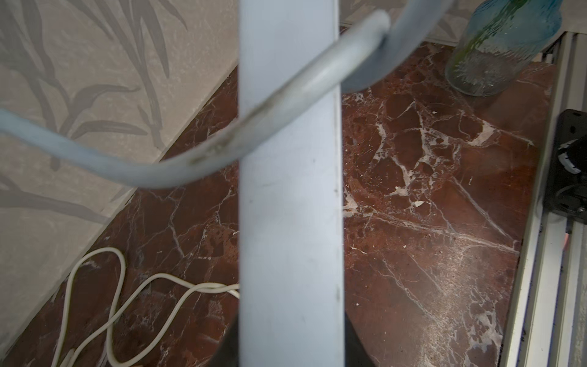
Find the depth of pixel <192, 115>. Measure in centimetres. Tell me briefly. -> Seen from the camera, pixel <192, 115> lies at a depth of 56.0 centimetres.
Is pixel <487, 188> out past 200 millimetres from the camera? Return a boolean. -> True
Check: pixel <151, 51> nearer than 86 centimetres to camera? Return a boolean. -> True
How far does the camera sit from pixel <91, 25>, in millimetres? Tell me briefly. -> The camera sees pixel <91, 25> at a depth of 358 millimetres.
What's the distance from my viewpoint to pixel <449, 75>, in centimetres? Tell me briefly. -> Pixel <449, 75> lies at roughly 45.0 centimetres from the camera.
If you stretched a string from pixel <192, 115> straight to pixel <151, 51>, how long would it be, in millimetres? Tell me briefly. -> The segment joining pixel <192, 115> and pixel <151, 51> has a length of 153 millimetres.
